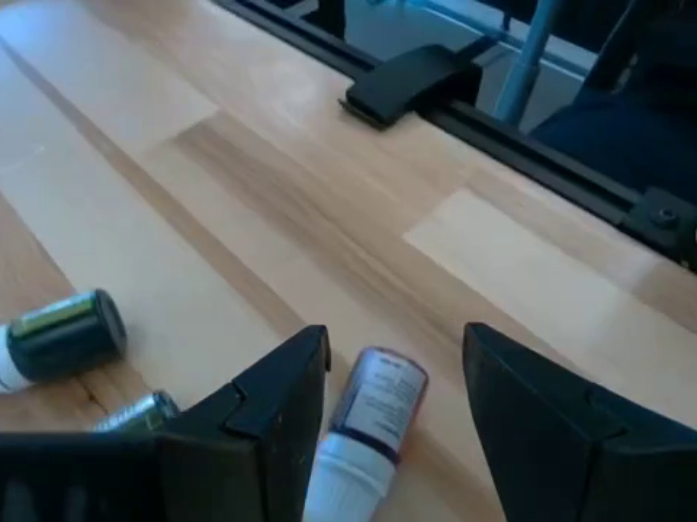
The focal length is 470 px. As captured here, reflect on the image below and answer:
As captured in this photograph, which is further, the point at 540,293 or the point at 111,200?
the point at 111,200

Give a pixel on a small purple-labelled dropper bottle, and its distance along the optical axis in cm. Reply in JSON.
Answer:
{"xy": [373, 413], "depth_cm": 10.4}

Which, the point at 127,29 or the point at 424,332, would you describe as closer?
the point at 424,332

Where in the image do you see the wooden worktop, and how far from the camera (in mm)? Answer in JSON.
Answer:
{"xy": [105, 189], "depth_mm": 174}

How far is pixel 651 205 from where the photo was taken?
0.160m

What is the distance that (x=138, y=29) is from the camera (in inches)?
9.61

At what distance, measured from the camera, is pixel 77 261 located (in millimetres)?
154

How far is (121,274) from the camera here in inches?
5.93

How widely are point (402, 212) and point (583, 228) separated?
61 mm

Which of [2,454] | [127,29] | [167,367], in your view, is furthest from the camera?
[127,29]

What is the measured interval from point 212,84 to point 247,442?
0.192 metres

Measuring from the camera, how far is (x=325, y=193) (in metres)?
0.170

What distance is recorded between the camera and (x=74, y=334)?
0.396 feet

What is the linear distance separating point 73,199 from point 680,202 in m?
0.215

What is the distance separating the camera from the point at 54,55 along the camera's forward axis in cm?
23.0

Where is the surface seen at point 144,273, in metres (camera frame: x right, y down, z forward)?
(-0.065, 0.004, 0.151)

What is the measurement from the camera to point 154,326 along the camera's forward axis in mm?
139

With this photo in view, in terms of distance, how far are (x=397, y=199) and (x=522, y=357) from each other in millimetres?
93

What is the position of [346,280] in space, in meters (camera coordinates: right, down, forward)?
(-0.001, 0.006, 0.147)
